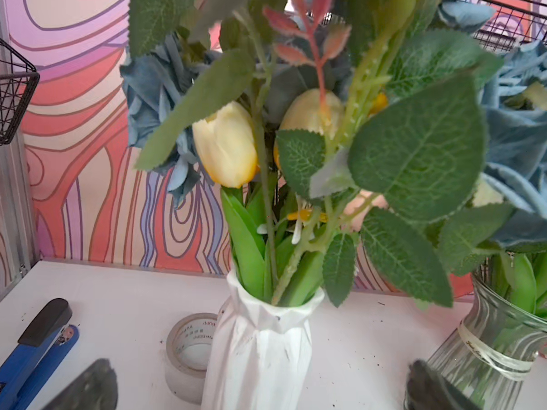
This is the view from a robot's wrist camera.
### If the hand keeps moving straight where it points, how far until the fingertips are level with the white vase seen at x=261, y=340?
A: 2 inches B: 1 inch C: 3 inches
C

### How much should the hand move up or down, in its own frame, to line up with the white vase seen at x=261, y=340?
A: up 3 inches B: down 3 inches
B

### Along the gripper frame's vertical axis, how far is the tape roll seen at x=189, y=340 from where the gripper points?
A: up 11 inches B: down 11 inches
B

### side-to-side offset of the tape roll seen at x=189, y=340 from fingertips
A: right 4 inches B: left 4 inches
B

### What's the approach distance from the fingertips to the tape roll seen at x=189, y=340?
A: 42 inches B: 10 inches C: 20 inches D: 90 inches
B

